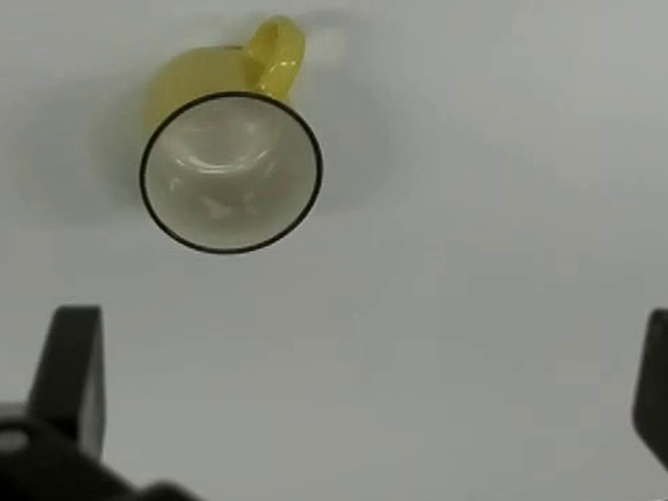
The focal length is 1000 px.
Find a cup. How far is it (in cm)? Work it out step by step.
Location: (230, 156)
Edges: (212, 48), (243, 252)
Size in pixels = sqrt((243 - 212)^2 + (252 - 48)^2) = 206 px
Physical size ≈ 11.5 cm
Distance from the camera = focal length * physical size / size in pixels = 1000 * 11.5 / 206 = 55.8 cm
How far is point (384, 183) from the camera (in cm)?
63.5
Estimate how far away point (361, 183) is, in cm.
63.3
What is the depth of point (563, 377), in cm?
72.4
